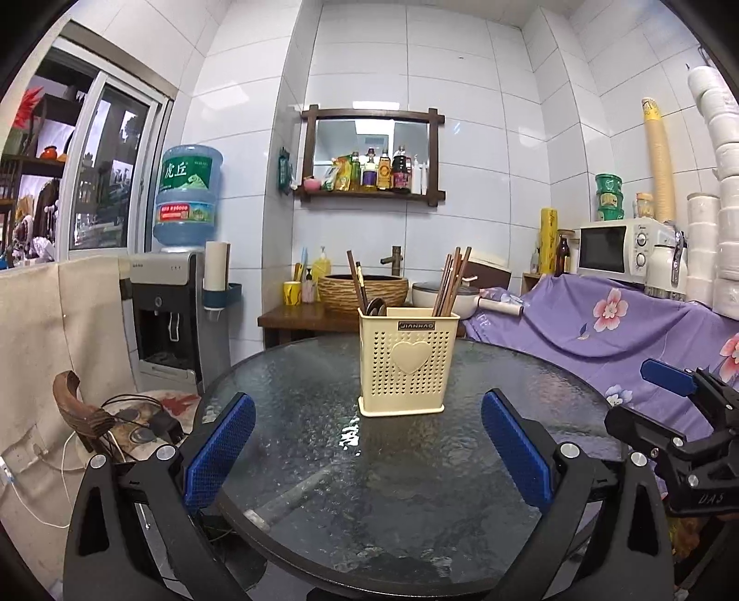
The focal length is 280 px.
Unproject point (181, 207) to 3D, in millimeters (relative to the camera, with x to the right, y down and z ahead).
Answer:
(-666, -367, 798)

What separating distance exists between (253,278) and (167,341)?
0.438m

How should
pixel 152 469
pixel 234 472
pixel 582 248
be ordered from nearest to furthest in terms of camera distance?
1. pixel 152 469
2. pixel 234 472
3. pixel 582 248

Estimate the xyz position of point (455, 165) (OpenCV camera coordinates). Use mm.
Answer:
(474, -796, 1358)

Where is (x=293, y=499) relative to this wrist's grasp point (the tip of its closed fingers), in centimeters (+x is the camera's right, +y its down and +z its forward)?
(-7.7, 15.7, 10.4)

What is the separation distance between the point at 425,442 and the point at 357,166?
131.9 centimetres

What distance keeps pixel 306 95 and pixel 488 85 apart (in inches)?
44.16

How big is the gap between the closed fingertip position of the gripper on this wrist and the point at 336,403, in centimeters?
34.5

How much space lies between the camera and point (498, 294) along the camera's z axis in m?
1.073

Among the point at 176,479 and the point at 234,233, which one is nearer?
the point at 176,479

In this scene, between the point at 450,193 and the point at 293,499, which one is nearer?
the point at 293,499

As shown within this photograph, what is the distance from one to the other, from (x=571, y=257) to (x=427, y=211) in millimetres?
784

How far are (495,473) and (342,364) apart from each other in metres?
0.419

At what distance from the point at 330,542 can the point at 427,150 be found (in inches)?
63.82

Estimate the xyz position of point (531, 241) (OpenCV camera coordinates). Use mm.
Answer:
(948, -408, 1423)

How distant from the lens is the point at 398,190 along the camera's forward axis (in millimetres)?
1289

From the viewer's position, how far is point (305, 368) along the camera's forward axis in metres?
0.593

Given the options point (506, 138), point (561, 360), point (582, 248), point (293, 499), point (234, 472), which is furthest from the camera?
point (506, 138)

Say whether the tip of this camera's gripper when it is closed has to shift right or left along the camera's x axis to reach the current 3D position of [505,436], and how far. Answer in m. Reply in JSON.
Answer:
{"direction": "right", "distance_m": 0.051}

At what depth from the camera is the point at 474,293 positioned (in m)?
1.060

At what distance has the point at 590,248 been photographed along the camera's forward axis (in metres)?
0.959

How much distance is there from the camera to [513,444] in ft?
0.270

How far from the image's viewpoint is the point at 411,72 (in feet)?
4.073

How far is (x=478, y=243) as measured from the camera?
1435mm

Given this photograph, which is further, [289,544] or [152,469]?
[289,544]

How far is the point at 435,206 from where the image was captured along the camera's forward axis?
1.405m

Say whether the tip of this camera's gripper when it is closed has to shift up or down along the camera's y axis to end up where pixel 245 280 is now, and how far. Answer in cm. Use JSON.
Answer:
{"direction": "up", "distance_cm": 15.9}
